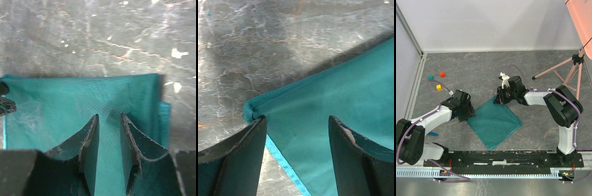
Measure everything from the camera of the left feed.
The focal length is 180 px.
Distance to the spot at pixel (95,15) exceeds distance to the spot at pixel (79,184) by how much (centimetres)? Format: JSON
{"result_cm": 10.7}
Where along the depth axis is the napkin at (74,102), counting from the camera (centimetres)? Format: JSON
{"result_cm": 18.8}
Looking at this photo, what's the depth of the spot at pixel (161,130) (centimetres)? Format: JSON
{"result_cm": 13.5}
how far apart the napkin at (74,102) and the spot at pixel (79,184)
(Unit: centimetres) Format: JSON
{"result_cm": 13.0}
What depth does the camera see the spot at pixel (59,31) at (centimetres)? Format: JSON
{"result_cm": 20.1}
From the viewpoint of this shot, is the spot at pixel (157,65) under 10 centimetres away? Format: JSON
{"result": false}
